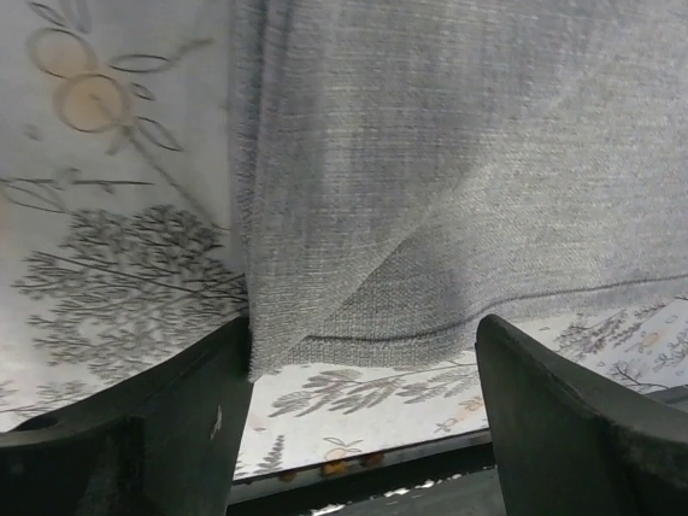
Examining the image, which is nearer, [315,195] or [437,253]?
[315,195]

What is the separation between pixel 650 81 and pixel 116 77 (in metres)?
0.14

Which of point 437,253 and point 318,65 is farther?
point 437,253

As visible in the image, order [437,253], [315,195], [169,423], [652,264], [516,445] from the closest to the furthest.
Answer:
1. [169,423]
2. [516,445]
3. [315,195]
4. [437,253]
5. [652,264]

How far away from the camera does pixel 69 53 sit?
9.7 centimetres

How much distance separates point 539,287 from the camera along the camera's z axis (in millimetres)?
186

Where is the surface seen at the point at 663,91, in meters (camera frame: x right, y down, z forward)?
(0.097, -0.051, 0.152)

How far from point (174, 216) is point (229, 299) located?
3.0 centimetres

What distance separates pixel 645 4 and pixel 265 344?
0.14 meters

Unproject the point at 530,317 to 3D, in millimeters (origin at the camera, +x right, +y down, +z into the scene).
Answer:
(71, 23, 195)

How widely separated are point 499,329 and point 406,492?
15.3cm

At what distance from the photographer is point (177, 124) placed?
111 millimetres

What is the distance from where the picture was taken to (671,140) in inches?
6.52

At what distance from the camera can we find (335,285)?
14.7 cm

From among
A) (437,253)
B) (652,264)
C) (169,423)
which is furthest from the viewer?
(652,264)

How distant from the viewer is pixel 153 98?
0.11 meters

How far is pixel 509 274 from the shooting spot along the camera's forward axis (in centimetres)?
17.6

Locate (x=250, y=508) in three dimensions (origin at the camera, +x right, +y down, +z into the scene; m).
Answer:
(-0.038, 0.102, 0.213)

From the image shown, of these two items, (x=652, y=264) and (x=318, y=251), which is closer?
(x=318, y=251)

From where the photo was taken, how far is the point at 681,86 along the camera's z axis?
15.3cm

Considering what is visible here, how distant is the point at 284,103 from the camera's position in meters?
0.12

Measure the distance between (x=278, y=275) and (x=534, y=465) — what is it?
76mm
